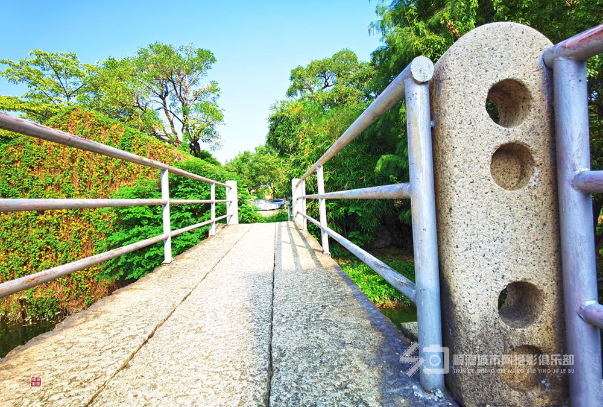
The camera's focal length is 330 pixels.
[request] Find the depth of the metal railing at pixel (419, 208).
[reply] 95.2 cm.
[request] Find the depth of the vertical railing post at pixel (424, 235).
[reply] 95.0 cm.
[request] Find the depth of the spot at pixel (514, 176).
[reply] 94.8 cm.
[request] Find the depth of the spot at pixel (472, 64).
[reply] 89.7 cm.
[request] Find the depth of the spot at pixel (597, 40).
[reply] 75.8 cm.
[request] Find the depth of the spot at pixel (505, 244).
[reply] 88.9 cm.
